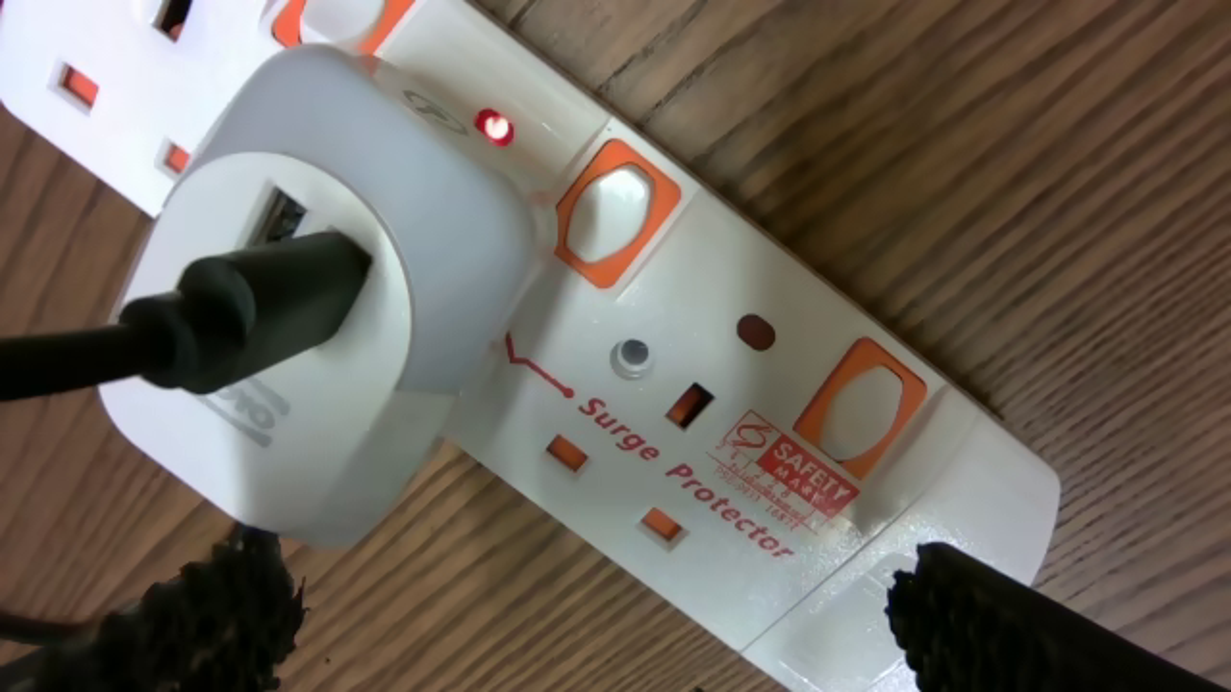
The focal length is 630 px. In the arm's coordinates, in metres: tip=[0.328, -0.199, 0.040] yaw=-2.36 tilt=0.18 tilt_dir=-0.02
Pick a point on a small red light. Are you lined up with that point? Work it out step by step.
Small red light: at (502, 133)
Spot straight below the gripper: (623, 501)
Error right in the image ≈ -0.021 m
Error up in the image ≈ 0.064 m
Image right, in the arm's axes = (cos(yaw), sin(yaw)) = (cos(-2.36), sin(-2.36)) = (-0.710, -0.704)
Image up, in the arm's axes = (-sin(yaw), cos(yaw)) = (0.704, -0.710)
Move = error right · image right + error up · image up = -0.021 · (-0.710, -0.704) + 0.064 · (0.704, -0.710) = (0.060, -0.031) m
Goal = tip + move = (0.328, -0.199) + (0.060, -0.031) = (0.388, -0.230) m
Distance to move = √(0.060² + (-0.031)²) = 0.068 m
Lined up (within 0.02 m)? 0.068 ≥ 0.02, so no
